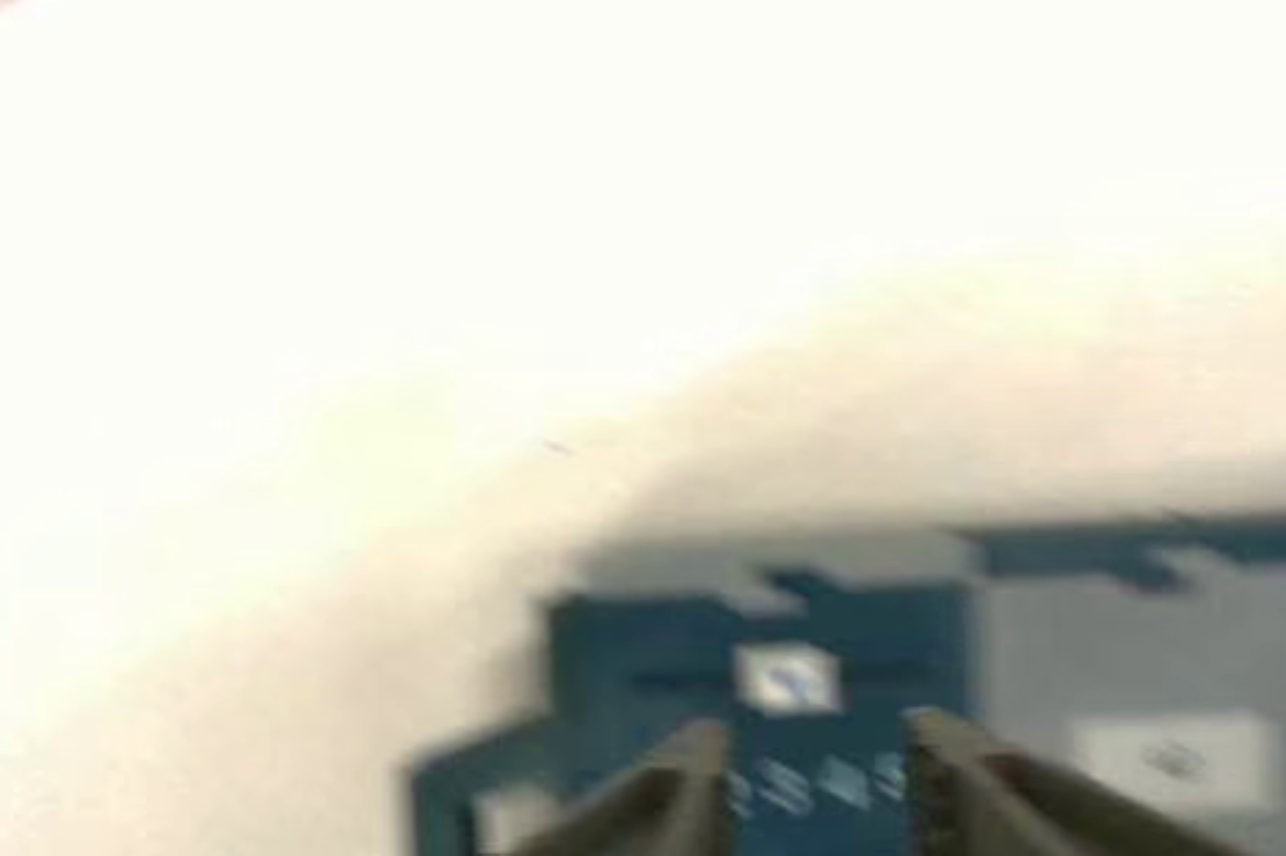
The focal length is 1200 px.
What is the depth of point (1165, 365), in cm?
38.6
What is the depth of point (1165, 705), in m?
0.304
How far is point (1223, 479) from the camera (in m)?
0.387
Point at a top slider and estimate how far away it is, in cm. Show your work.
Position in the image: (785, 680)
Edges: (735, 679), (840, 679)
Size in pixels = 840 - 735 = 105 px
True size ≈ 2.6 cm
Distance from the camera = focal length × true size / size in pixels = 1200 × 2.6 / 105 = 29.7 cm
